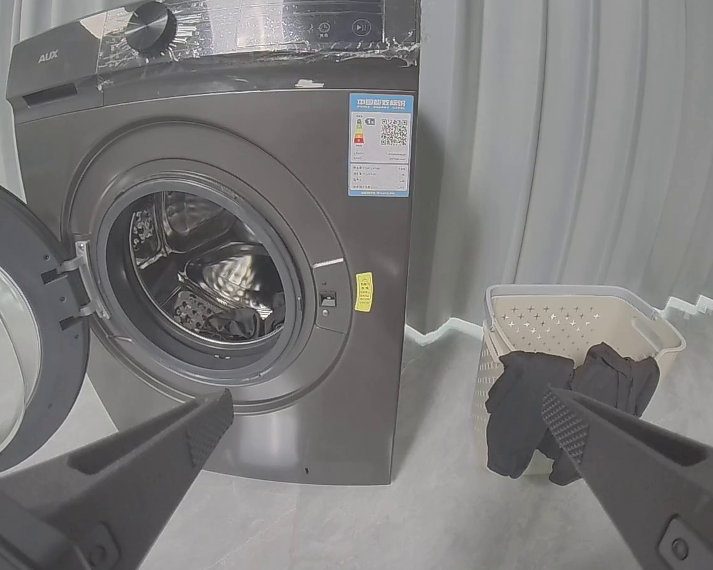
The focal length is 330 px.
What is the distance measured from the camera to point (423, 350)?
1.038 metres

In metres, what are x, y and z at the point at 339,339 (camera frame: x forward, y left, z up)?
(0.455, 0.023, -0.075)

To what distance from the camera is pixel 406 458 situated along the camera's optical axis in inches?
27.96

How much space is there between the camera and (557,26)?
0.641 meters

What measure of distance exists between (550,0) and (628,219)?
791mm

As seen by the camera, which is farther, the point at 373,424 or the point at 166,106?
the point at 373,424

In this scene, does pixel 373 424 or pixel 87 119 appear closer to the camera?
pixel 87 119

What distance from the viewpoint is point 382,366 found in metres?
0.471

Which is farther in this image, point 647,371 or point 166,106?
point 647,371

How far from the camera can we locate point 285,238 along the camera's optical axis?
1.287 ft

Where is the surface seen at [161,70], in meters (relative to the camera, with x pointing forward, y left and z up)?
(0.285, 0.225, 0.228)

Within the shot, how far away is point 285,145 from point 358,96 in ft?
0.311

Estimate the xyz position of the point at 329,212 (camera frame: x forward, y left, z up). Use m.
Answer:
(0.364, 0.031, 0.081)

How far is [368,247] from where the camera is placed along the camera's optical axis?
1.255 ft

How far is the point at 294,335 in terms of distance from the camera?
1.497 feet

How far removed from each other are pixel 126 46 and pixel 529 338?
92.0 centimetres

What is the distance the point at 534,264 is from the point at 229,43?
104.9cm

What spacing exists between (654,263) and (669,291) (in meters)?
0.169

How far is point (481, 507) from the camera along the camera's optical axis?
589mm

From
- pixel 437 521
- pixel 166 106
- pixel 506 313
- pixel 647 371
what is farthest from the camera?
pixel 506 313

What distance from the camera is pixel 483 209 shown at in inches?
37.05

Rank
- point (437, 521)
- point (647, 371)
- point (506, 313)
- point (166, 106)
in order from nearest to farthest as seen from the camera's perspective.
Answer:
point (166, 106) < point (647, 371) < point (437, 521) < point (506, 313)

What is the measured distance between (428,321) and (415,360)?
0.153 meters
